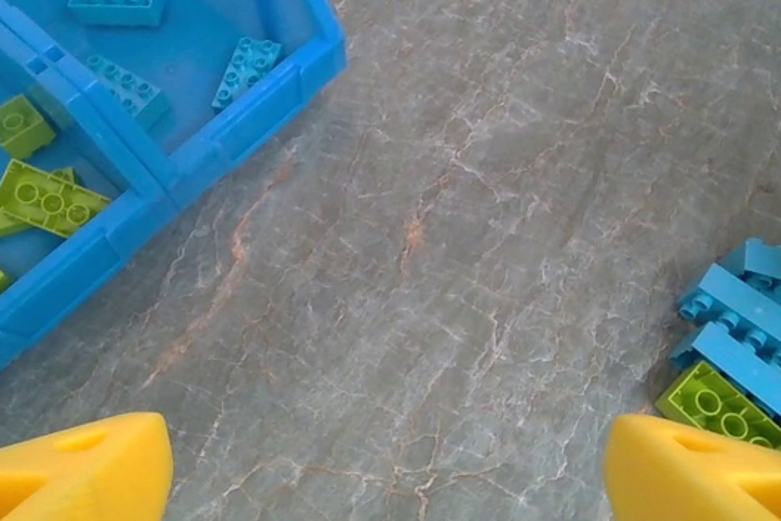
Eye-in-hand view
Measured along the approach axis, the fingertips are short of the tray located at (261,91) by 29 centimetres.
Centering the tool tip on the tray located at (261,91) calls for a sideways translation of 8 centimetres left.
